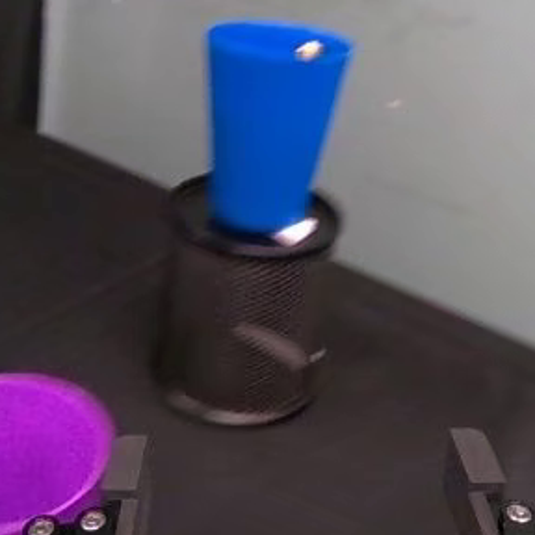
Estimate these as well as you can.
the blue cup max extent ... 10 cm
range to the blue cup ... 29 cm
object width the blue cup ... 5 cm
